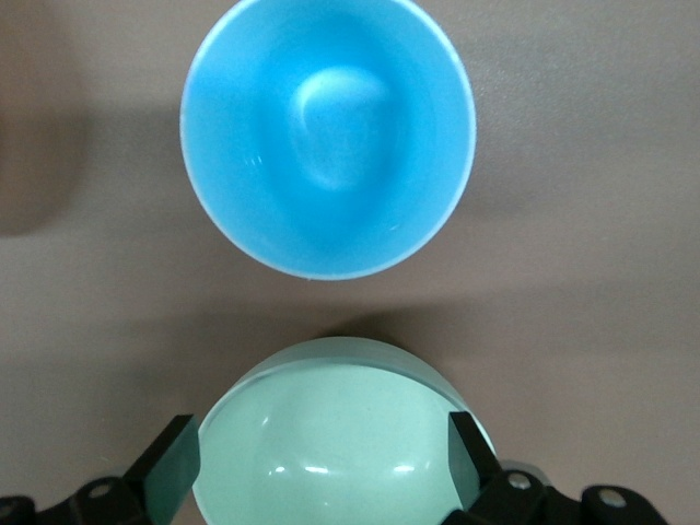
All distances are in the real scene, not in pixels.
spatial distance the point at column 37, row 324 to the point at column 3, row 281:
3 cm.
camera range to the point at column 37, row 324:
23 cm.
the point at column 615, row 387 vs the point at column 360, row 209 nearer:
The point at column 360, row 209.
the point at column 3, row 281 range from camera:
22 cm.
distance camera to the point at column 337, row 452:
23 cm.
